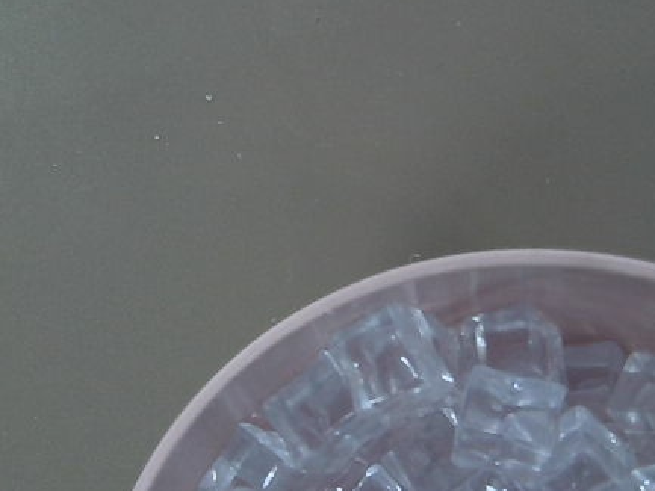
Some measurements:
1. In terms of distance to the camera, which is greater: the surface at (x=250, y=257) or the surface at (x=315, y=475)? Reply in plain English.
When the surface at (x=250, y=257) and the surface at (x=315, y=475) are compared by camera distance, the farther is the surface at (x=250, y=257).
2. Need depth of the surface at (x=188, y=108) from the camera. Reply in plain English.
The surface at (x=188, y=108) lies at roughly 27 centimetres from the camera.
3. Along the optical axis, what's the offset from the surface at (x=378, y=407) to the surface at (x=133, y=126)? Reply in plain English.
With the surface at (x=378, y=407) set to zero depth, the surface at (x=133, y=126) sits at 9 centimetres.
